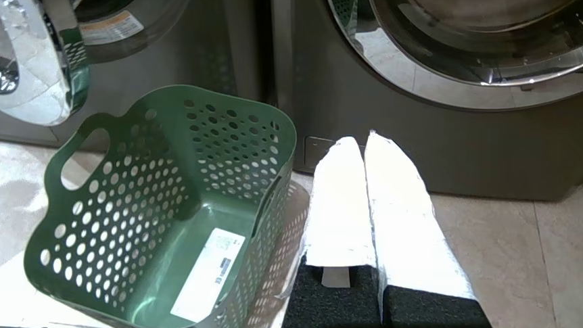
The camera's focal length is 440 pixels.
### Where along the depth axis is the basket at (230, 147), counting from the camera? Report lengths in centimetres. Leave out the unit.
85.9

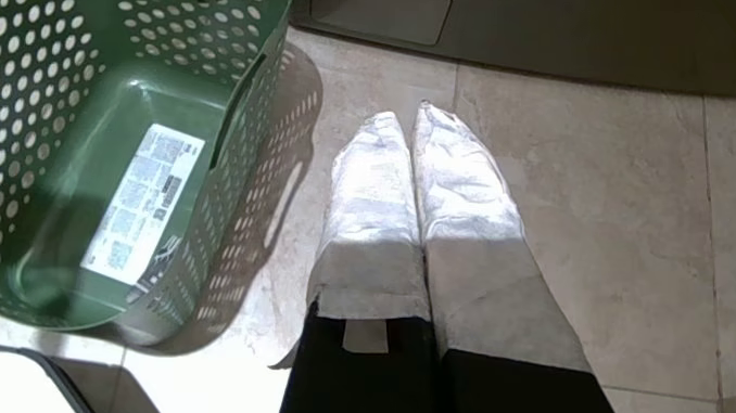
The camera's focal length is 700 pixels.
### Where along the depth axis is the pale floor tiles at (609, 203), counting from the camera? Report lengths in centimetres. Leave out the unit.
89.3

